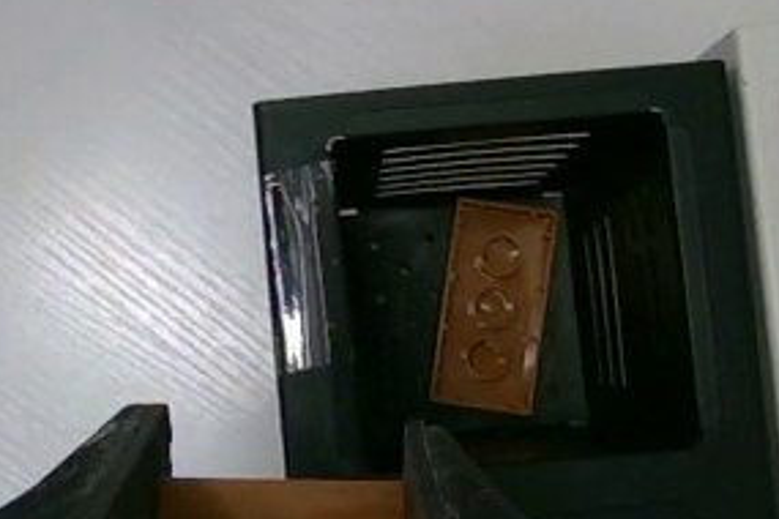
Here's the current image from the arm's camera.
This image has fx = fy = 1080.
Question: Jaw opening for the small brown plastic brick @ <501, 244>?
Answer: 1.3 inches

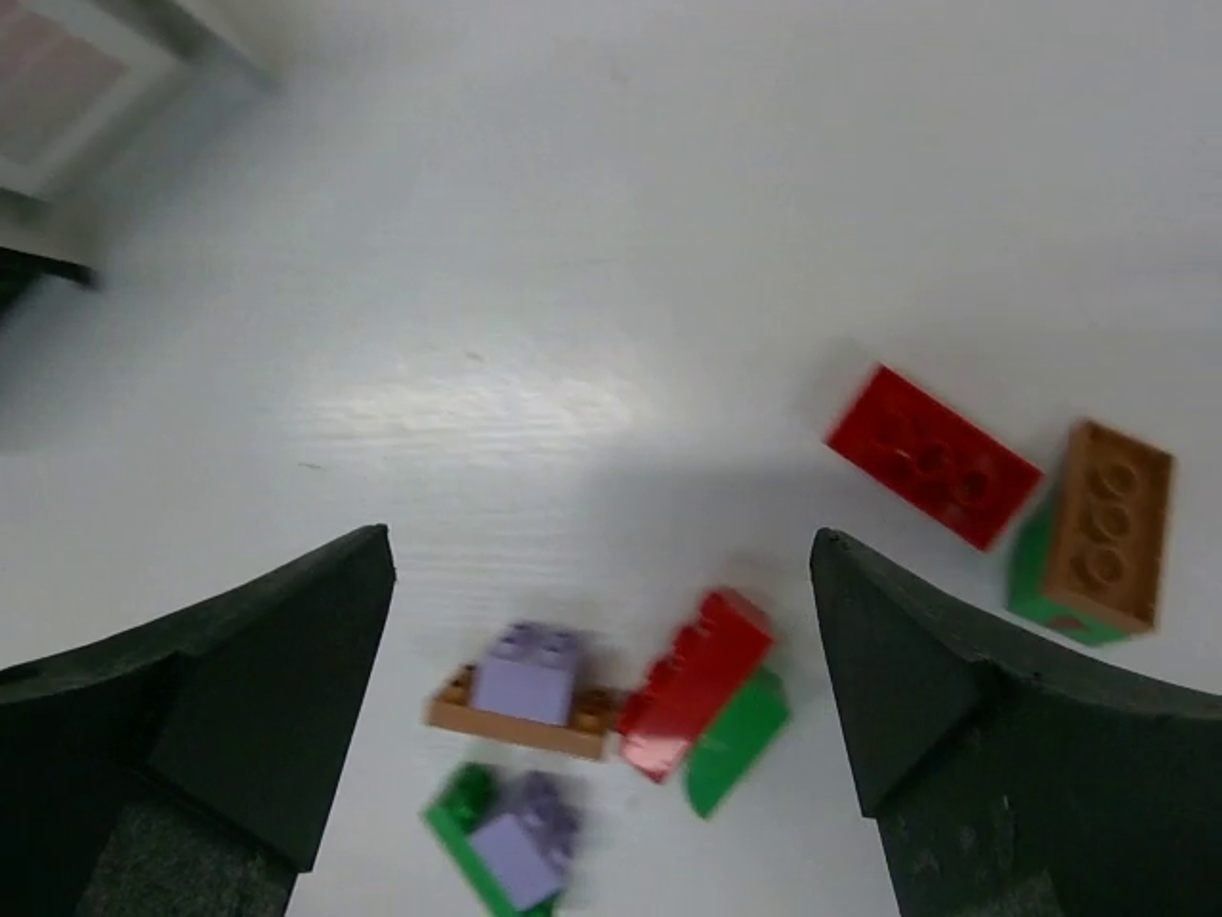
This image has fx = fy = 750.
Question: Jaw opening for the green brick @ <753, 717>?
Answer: 0.7 inches

